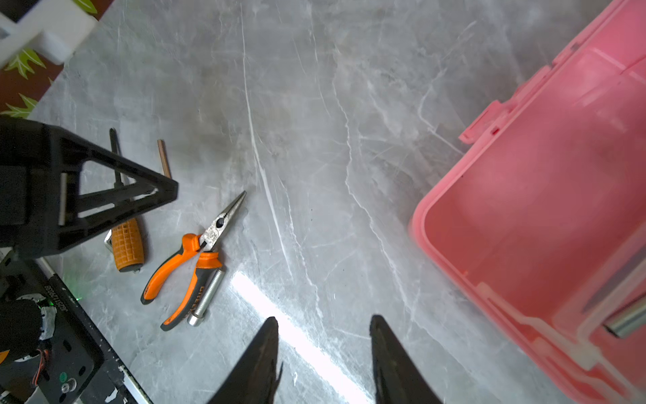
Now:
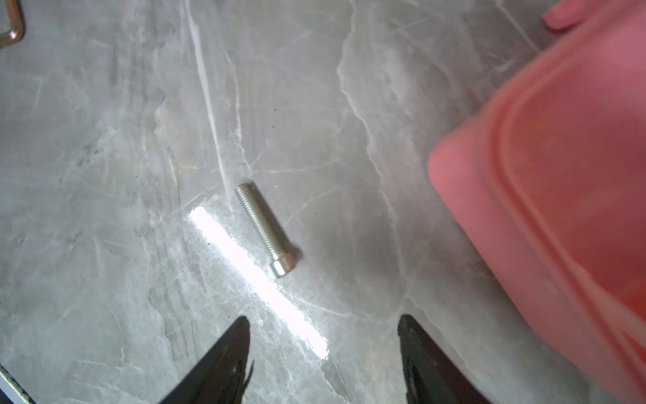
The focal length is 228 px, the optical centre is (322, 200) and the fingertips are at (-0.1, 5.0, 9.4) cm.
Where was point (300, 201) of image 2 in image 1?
[333, 263]
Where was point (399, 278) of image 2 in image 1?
[404, 308]
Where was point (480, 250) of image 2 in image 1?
[453, 282]
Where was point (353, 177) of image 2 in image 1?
[363, 244]
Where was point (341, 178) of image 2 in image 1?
[356, 245]
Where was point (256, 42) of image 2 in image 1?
[297, 173]
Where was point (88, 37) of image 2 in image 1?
[205, 184]
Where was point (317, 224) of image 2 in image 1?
[345, 276]
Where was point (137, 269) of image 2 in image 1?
[235, 320]
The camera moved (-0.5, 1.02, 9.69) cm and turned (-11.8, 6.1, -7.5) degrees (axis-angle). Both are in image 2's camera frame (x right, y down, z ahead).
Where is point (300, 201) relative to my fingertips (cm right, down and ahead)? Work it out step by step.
Same point in image 1: (333, 263)
Lens distortion: small, but non-square pixels can throw off triangulation
Depth ≈ 15.1 cm
Right of the camera = (x - centre x) × depth / focal length = (300 - 322) × 15.1 / 228 = -1.5 cm
Down from the camera = (y - centre y) × depth / focal length = (201 - 200) × 15.1 / 228 = 0.1 cm
From the fingertips = (right, down, depth) - fingertips = (-1.5, 0.1, 15.1) - (-0.1, 5.0, 9.4) = (-1.4, -4.9, 5.7) cm
Between the fingers? no
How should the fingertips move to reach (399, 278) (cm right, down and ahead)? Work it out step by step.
Same point in image 1: (404, 308)
Lens distortion: small, but non-square pixels can throw off triangulation
Depth ≈ 15.0 cm
Right of the camera ≈ 5.1 cm
Down from the camera ≈ 4.8 cm
From the fingertips = (right, down, depth) - fingertips = (5.1, 4.8, 15.0) - (-0.1, 5.0, 9.4) = (5.2, -0.2, 5.6) cm
Between the fingers? no
